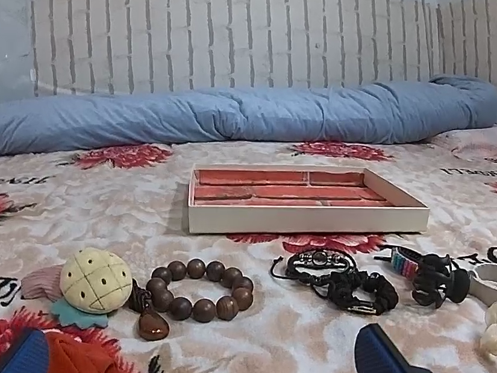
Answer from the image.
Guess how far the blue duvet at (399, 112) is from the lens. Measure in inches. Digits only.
41.0

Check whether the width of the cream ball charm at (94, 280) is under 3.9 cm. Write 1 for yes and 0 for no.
0

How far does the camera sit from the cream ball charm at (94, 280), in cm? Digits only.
28.8

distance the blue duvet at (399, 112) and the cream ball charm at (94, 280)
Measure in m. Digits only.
1.125

